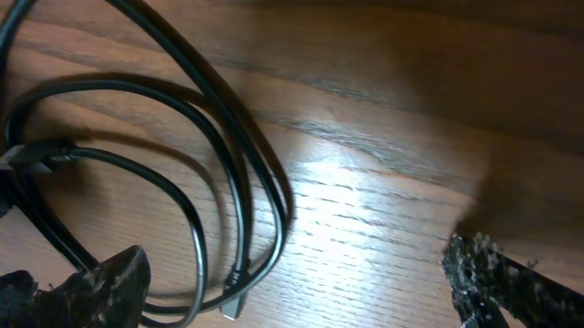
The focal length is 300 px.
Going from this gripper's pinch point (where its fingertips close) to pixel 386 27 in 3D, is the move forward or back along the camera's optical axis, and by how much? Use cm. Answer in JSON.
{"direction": "back", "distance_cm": 1.8}

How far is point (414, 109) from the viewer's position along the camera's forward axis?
0.273 ft

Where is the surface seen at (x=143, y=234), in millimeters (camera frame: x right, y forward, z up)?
(-70, 142, -35)

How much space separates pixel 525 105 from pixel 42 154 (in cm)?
17.4

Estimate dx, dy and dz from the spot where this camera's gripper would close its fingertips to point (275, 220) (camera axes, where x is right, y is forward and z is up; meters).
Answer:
(-0.005, 0.016, 0.013)

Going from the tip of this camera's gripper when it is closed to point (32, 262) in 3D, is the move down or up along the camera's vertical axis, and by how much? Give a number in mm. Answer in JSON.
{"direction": "down", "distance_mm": 29}

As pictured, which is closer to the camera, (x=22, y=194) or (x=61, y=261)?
(x=22, y=194)

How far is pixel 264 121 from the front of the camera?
0.098m

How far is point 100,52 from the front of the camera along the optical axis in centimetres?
10.5

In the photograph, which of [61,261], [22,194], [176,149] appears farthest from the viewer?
[61,261]

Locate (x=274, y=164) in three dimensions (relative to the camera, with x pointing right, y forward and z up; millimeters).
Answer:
(-5, 104, -1)

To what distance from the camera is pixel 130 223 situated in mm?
141

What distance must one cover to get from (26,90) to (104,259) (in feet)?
0.302

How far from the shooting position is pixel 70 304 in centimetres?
6.3

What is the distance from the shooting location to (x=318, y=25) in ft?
0.266

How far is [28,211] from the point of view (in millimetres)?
155

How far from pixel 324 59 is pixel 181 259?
0.371ft

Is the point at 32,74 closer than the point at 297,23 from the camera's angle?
No

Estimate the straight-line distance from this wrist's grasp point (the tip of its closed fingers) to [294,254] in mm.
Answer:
24

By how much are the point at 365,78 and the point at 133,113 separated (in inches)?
3.39

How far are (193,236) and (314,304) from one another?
6.0 cm

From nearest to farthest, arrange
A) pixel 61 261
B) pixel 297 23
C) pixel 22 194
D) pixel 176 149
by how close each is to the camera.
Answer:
1. pixel 297 23
2. pixel 176 149
3. pixel 22 194
4. pixel 61 261

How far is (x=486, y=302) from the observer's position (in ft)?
0.253

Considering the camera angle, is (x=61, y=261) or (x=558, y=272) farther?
(x=61, y=261)

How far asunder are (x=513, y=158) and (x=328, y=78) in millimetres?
56

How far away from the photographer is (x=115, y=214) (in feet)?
0.464

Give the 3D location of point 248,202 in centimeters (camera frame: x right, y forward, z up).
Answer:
(-1.6, 11.4, -1.5)
